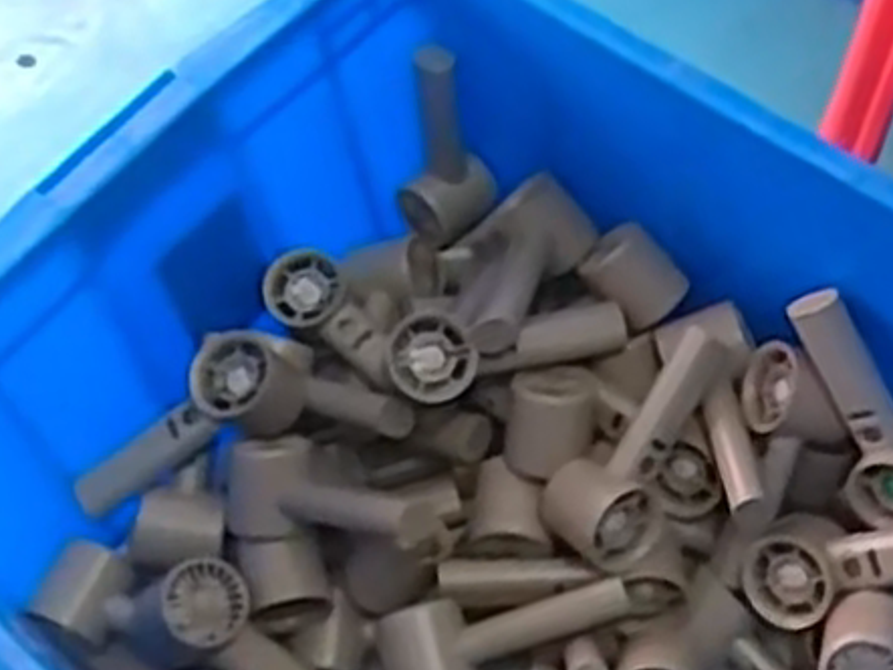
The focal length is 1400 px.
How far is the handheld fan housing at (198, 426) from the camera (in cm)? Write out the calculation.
Edges: (77, 503), (285, 339)
Physical span ≈ 17.3 cm
Span in the image = √((285 - 77)² + (503 - 339)²) = 265 px
Distance from the camera = focal length · physical span / span in the image = 1400 · 17.3 / 265 = 91.4 cm
